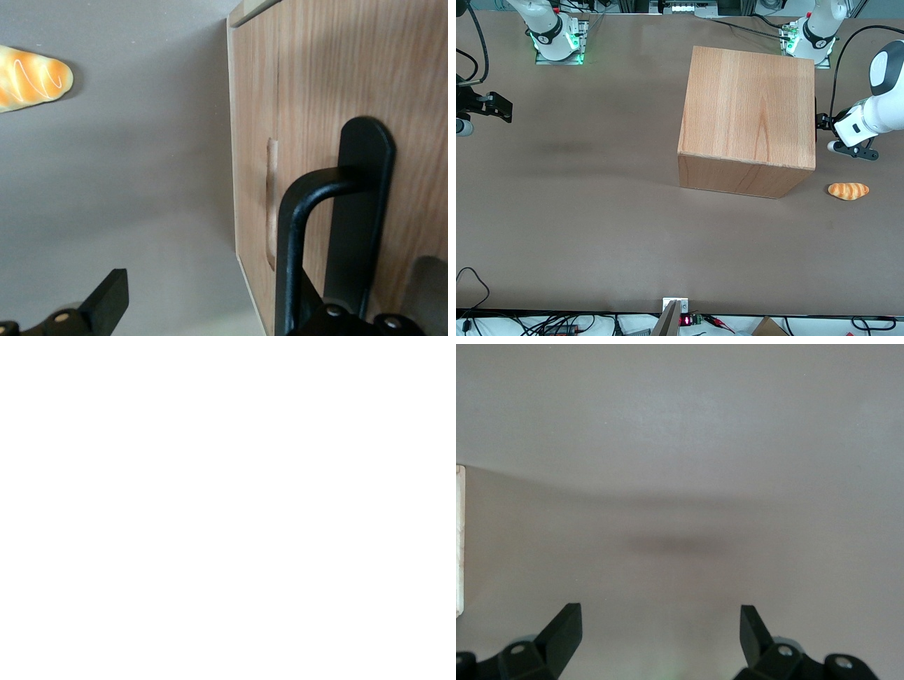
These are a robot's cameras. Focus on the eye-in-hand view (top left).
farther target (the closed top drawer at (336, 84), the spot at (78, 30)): the spot at (78, 30)
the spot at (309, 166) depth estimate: 15.8 centimetres
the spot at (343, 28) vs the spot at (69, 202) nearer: the spot at (343, 28)
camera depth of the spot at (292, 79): 16.8 centimetres
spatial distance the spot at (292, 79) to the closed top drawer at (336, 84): 4.9 centimetres
